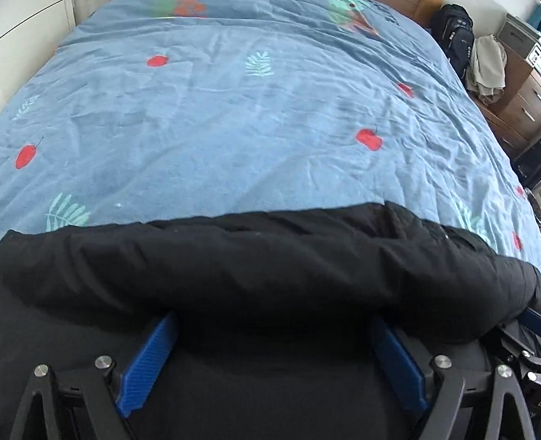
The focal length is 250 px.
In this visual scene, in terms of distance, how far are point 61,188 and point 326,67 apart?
49.8 cm

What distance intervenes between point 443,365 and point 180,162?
0.919ft

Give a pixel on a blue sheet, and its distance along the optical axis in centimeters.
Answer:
(235, 107), 32.5 centimeters

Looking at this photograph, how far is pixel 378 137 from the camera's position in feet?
1.13

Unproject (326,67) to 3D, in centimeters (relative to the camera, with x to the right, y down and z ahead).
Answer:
(11.2, -31.3, 43.2)

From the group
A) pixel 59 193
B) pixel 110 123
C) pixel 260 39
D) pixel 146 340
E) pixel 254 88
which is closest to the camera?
pixel 146 340

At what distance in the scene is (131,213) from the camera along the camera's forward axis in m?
0.22

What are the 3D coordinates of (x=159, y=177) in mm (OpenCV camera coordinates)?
(-118, -47, 245)

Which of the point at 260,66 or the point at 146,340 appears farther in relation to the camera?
the point at 260,66

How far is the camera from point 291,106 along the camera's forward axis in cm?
34.5

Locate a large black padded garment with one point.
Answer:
(259, 266)

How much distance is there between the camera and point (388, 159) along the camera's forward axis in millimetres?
326

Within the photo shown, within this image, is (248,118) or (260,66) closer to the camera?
(248,118)

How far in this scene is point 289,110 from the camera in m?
0.34

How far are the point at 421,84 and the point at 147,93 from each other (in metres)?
0.62

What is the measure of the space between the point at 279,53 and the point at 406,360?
54.3 cm

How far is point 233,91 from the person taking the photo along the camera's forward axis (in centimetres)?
34.6

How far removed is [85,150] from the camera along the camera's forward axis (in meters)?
0.26

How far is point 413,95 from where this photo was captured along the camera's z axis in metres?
0.46
